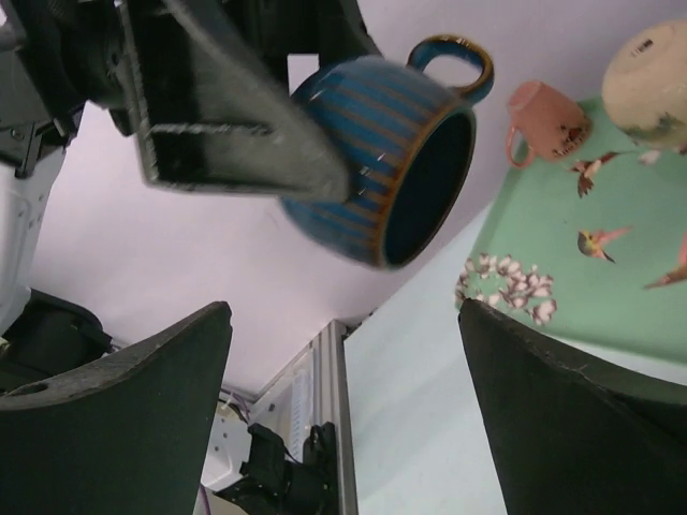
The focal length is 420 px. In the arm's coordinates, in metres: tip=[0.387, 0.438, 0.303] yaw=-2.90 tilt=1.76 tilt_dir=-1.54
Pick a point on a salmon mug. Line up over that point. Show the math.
Salmon mug: at (554, 126)
Spot straight below the gripper: below the image
Offset right in the image: about 0.117 m
Offset up in the image: about 0.372 m
Image right, in the arm's axes = (cos(yaw), sin(yaw)) = (cos(-2.90), sin(-2.90)) = (-0.971, -0.239)
Image up, in the arm's axes = (-sin(yaw), cos(yaw)) = (0.239, -0.971)
Move = offset right * image right + offset up * image up = 0.117 * (-0.971, -0.239) + 0.372 * (0.239, -0.971) = (-0.025, -0.389) m
Target = tip + move = (0.387, 0.438) + (-0.025, -0.389) = (0.362, 0.049) m
Length of the move = sqrt((-0.025)^2 + (-0.389)^2) = 0.390 m
Lined up to begin with (within 0.02 m)? 0.390 >= 0.02, so no
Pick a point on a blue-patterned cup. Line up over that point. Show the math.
Blue-patterned cup: at (402, 128)
Spot straight below the gripper: below the image
Offset right in the image: about 0.054 m
Offset up in the image: about 0.030 m
Image right, in the arm's axes = (cos(yaw), sin(yaw)) = (cos(-2.90), sin(-2.90)) = (-0.971, -0.239)
Image up, in the arm's axes = (-sin(yaw), cos(yaw)) = (0.239, -0.971)
Move = offset right * image right + offset up * image up = 0.054 * (-0.971, -0.239) + 0.030 * (0.239, -0.971) = (-0.045, -0.042) m
Target = tip + move = (0.387, 0.438) + (-0.045, -0.042) = (0.342, 0.396) m
Length of the move = sqrt((-0.045)^2 + (-0.042)^2) = 0.062 m
Lined up to begin with (within 0.02 m)? 0.062 >= 0.02, so no
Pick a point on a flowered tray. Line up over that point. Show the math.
Flowered tray: at (578, 254)
Spot straight below the gripper: below the image
Offset right in the image: about 0.047 m
Offset up in the image: about 0.238 m
Image right, in the arm's axes = (cos(yaw), sin(yaw)) = (cos(-2.90), sin(-2.90)) = (-0.971, -0.239)
Image up, in the arm's axes = (-sin(yaw), cos(yaw)) = (0.239, -0.971)
Move = offset right * image right + offset up * image up = 0.047 * (-0.971, -0.239) + 0.238 * (0.239, -0.971) = (0.011, -0.242) m
Target = tip + move = (0.387, 0.438) + (0.011, -0.242) = (0.398, 0.196) m
Length of the move = sqrt(0.011^2 + (-0.242)^2) = 0.242 m
Lined up to begin with (within 0.02 m)? 0.242 >= 0.02, so no
